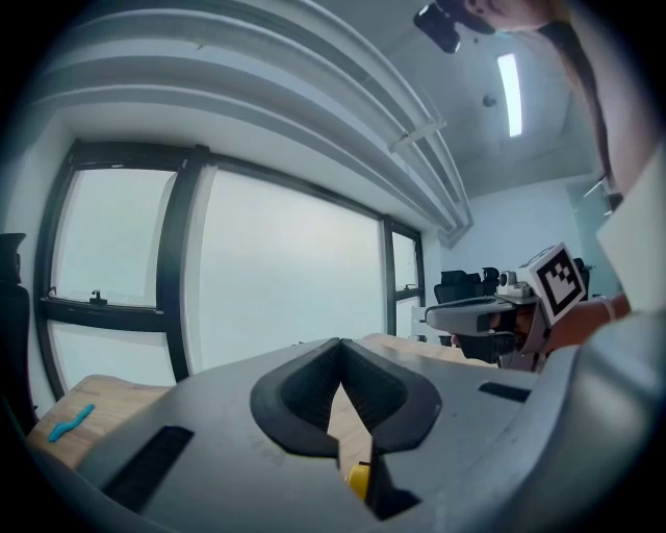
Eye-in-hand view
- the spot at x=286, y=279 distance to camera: 0.962 meters
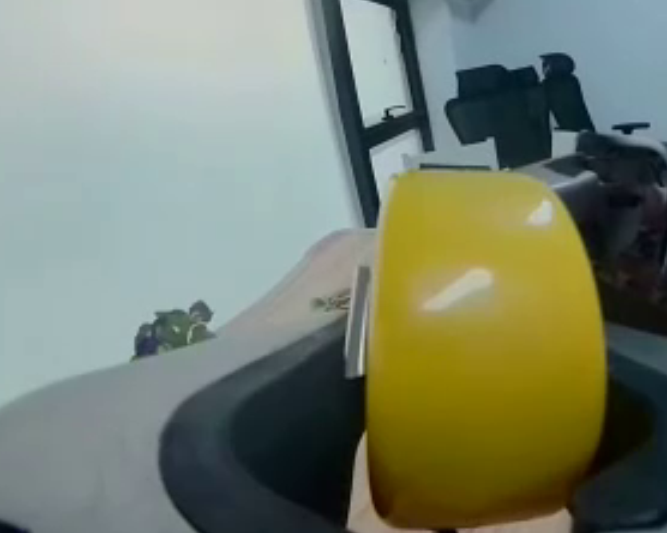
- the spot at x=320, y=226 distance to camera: 1.555 meters
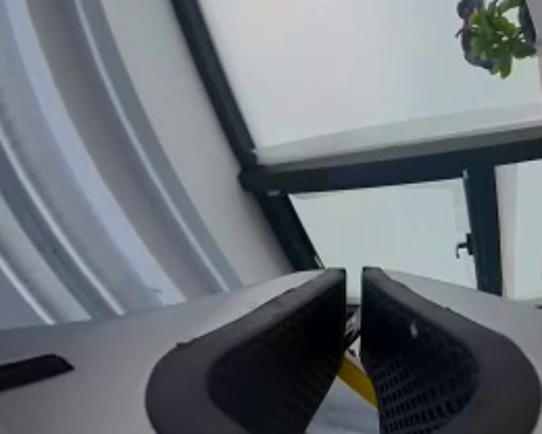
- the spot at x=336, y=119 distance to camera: 1.049 meters
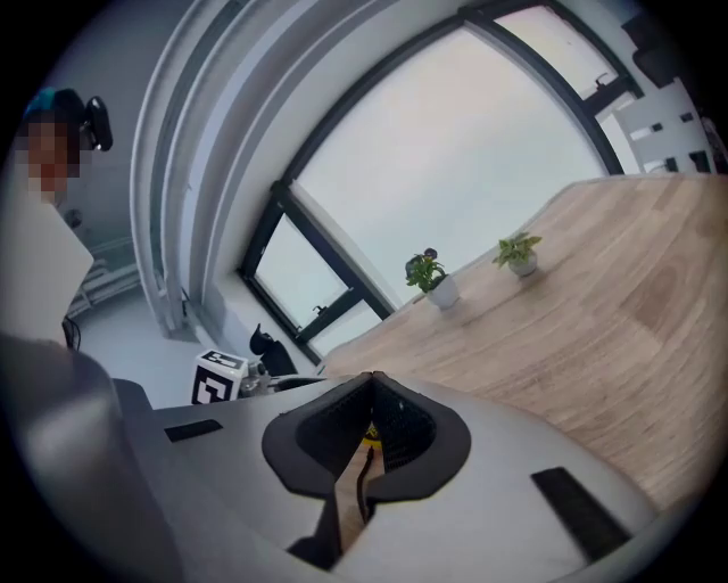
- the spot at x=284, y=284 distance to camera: 1.326 meters
